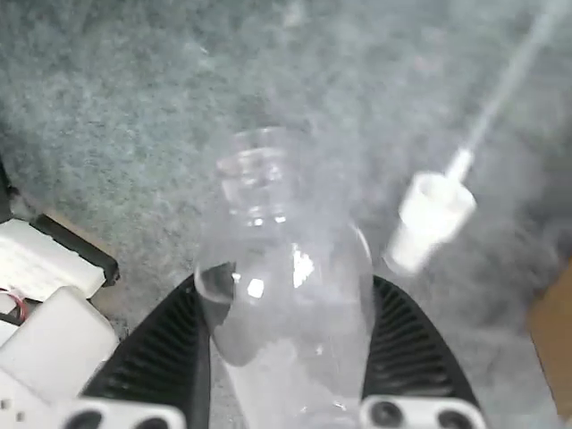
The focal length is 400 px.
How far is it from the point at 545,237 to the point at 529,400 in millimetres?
102

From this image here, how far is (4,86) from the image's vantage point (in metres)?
0.174

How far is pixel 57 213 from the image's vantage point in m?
0.203

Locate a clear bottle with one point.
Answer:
(284, 232)

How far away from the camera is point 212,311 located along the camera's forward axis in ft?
0.381

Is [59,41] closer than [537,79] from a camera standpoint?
No

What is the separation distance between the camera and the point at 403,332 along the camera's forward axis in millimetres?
100

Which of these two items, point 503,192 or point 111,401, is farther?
point 503,192

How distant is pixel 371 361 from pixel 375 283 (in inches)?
1.30

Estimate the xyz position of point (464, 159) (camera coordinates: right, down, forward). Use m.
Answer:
(0.065, -0.021, 0.155)

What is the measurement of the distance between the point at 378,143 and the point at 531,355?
0.132 metres

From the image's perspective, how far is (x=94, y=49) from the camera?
0.159m

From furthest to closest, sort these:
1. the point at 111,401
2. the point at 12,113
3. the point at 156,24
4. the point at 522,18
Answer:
1. the point at 12,113
2. the point at 156,24
3. the point at 522,18
4. the point at 111,401

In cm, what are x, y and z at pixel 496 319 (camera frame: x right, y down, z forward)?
(9.4, 4.9, 18.9)

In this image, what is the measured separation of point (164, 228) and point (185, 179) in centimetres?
3.1

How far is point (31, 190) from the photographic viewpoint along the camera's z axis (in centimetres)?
19.9

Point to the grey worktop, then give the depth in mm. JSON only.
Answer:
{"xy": [108, 80], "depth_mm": 164}

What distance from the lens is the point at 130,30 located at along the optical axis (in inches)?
6.02

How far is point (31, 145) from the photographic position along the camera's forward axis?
0.611 ft
